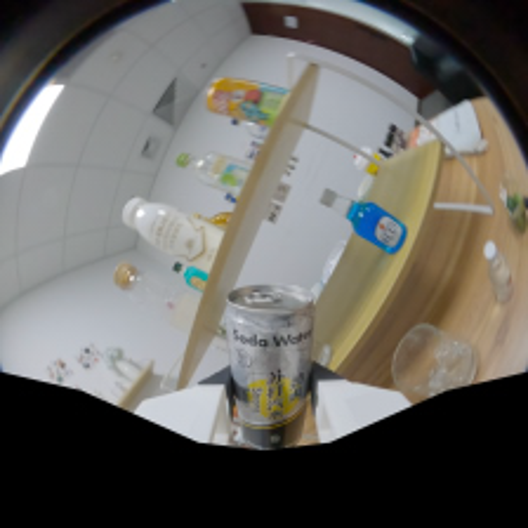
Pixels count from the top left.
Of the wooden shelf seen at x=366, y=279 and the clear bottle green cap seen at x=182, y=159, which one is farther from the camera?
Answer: The wooden shelf
